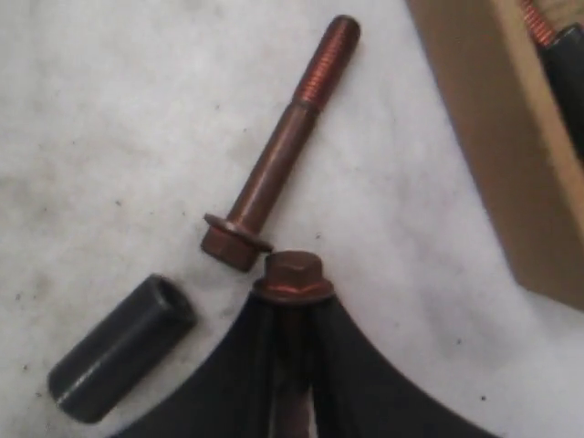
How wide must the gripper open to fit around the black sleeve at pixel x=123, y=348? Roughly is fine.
2 cm
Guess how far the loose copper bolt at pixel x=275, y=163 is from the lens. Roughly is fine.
12 cm
